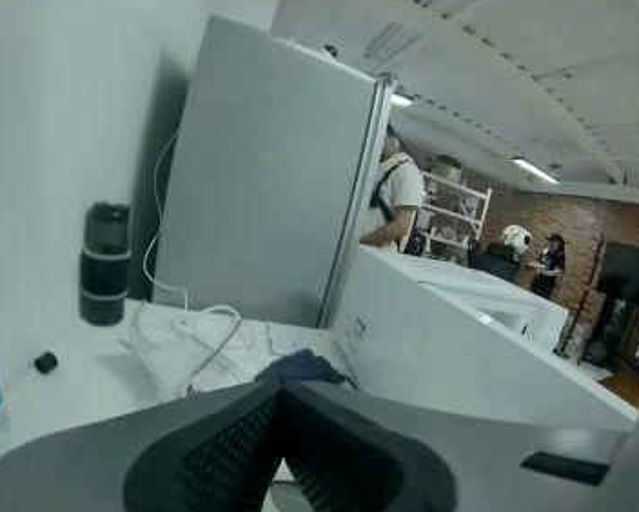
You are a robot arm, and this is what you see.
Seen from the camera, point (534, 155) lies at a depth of 384 centimetres.
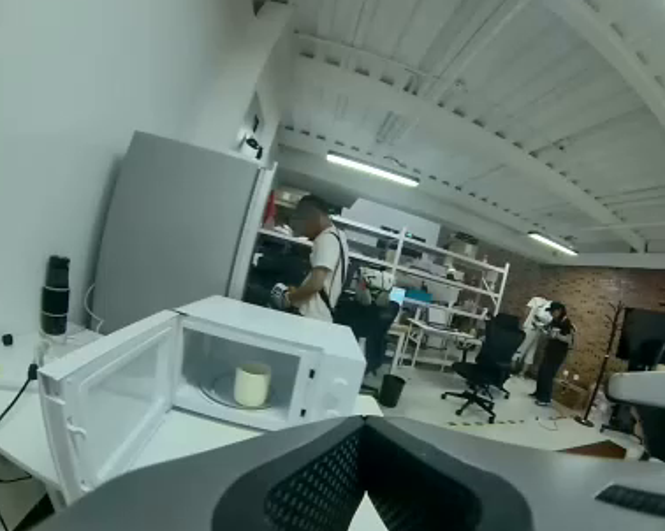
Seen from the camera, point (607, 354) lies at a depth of 221 centimetres.
